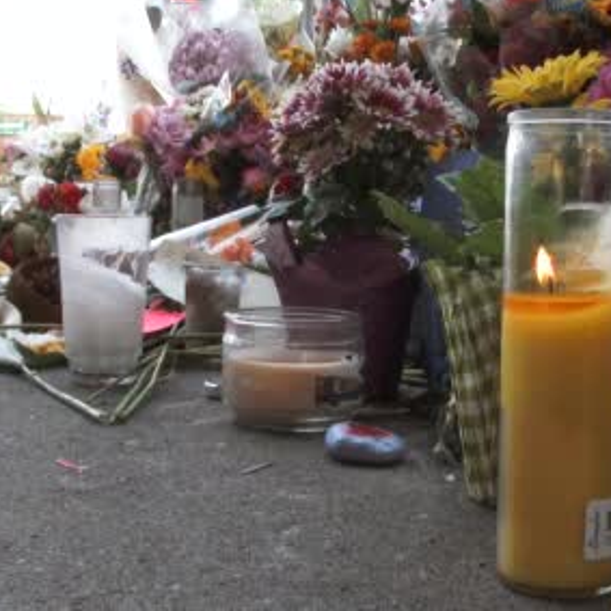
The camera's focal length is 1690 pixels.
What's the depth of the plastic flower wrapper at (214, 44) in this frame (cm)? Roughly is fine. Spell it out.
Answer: Three hundred thirty-five centimetres.
